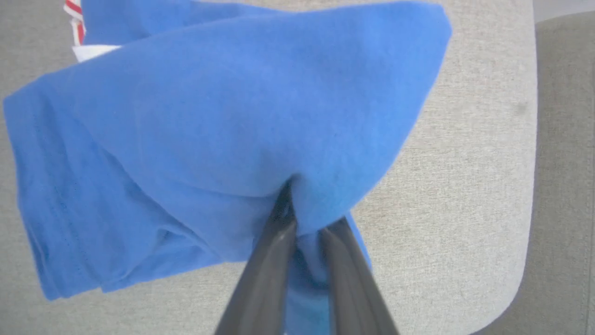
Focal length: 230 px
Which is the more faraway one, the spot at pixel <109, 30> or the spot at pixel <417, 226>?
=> The spot at pixel <417, 226>.
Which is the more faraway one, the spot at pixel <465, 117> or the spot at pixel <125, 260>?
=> The spot at pixel <465, 117>.
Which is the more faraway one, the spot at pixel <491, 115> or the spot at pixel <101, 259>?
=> The spot at pixel <491, 115>.
